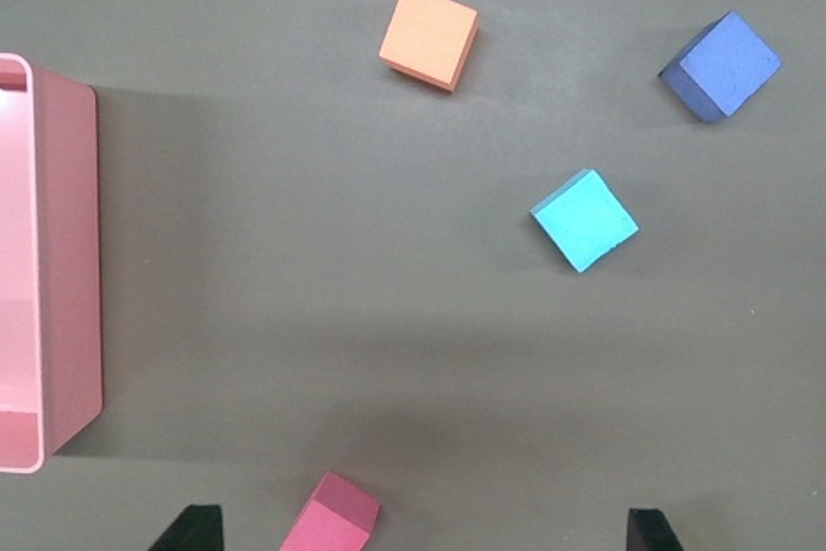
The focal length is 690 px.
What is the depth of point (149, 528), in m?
0.647
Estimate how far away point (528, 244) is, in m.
0.609
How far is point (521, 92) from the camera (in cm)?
59.1
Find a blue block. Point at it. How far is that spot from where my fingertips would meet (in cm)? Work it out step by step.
Where the fingertips would meet: pixel (428, 524), depth ≈ 16.4 cm
Blue block: pixel (585, 221), depth ≈ 54.5 cm
Ahead = object depth - fingertip depth = 54.5 - 16.4 = 38.1 cm
Right of the fingertips ≈ 10.1 cm
Down from the fingertips ≈ -9.7 cm
Total distance = √(ahead² + right² + down²) = √(38.1² + 10.1² + (-9.7)²) = 40.6 cm
